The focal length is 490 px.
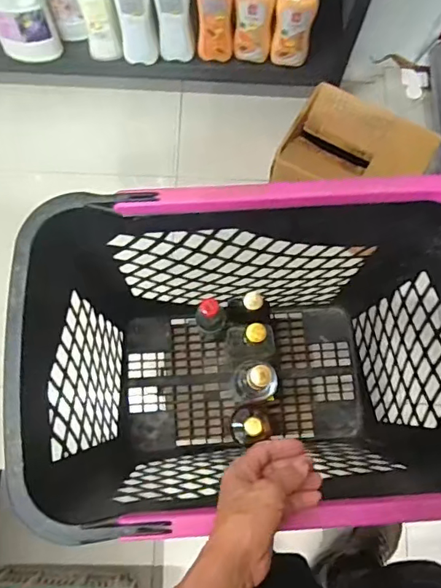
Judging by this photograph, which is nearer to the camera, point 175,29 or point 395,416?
point 395,416

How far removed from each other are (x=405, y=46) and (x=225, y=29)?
1.785 ft

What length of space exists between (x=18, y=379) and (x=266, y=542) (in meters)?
0.30

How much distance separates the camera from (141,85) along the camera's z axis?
4.693 ft

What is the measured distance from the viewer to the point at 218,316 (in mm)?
874

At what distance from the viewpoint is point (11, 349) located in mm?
518

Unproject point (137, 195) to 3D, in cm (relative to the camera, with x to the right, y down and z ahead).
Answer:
(-9.6, -11.4, 57.2)

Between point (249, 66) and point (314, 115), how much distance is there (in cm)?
32.3

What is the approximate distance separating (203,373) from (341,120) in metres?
0.67

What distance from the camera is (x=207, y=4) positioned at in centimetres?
115.8

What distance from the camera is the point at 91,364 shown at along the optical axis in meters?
0.76

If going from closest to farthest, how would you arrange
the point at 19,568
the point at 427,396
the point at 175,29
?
the point at 427,396, the point at 19,568, the point at 175,29

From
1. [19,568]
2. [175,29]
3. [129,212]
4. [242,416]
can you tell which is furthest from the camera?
[175,29]

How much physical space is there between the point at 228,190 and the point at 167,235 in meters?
0.11

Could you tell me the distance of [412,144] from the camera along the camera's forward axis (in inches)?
43.57

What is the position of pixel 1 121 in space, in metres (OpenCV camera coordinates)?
(-0.605, -0.476, 1.354)

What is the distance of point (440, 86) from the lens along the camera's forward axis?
132.5cm

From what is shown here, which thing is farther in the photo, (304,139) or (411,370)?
(304,139)

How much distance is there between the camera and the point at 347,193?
1.985 ft

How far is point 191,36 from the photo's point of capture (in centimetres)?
124.3

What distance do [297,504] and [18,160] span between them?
4.127 ft

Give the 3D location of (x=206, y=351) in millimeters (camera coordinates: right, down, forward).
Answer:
(-29, 116, 978)
